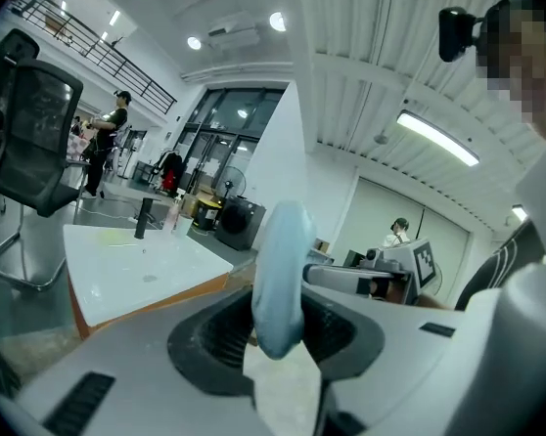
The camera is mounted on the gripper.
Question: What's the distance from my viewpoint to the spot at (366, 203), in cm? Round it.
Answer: 276

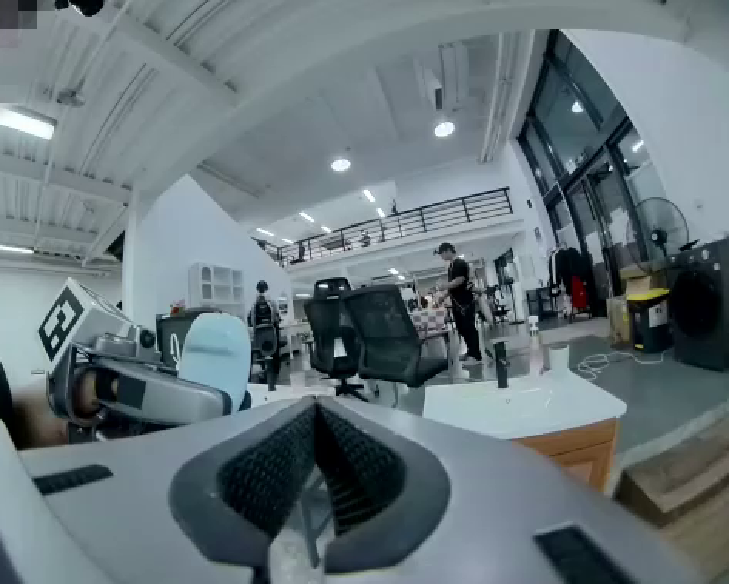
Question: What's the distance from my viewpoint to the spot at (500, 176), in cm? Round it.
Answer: 622

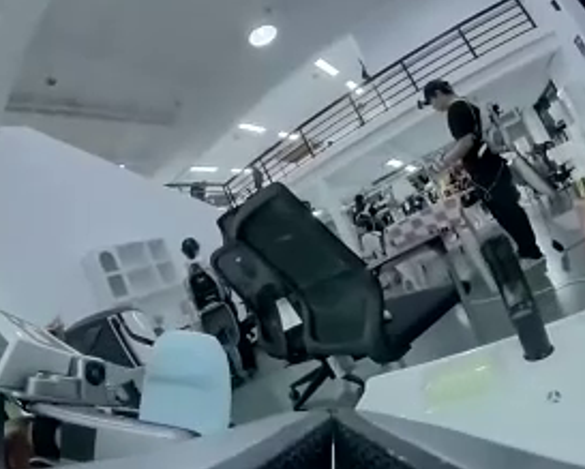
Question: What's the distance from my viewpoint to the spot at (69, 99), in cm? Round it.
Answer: 577

